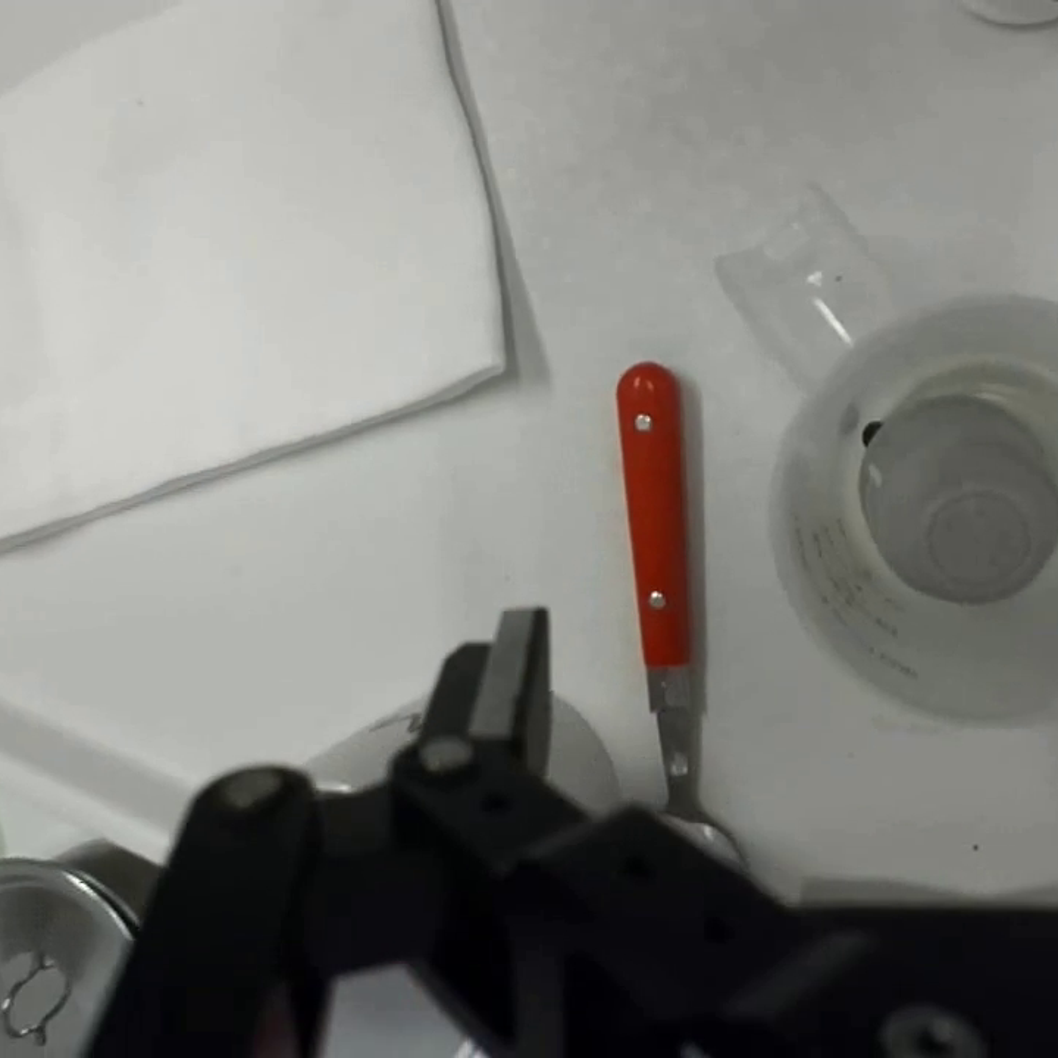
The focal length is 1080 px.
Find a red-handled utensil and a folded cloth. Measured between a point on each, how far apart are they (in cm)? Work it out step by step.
Red-handled utensil: pixel (656, 516), depth ≈ 30.6 cm
Folded cloth: pixel (178, 279), depth ≈ 35.2 cm
Difference in the image plane ≈ 17.4 cm
Depth difference = 35.2 - 30.6 = 4.6 cm
Total distance = sqrt(difference in the image plane^2 + depth difference^2) = sqrt(17.4^2 + 4.6^2) = 18.0 cm
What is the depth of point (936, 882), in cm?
30.9
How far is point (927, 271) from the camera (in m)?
0.287
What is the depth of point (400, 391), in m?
0.330
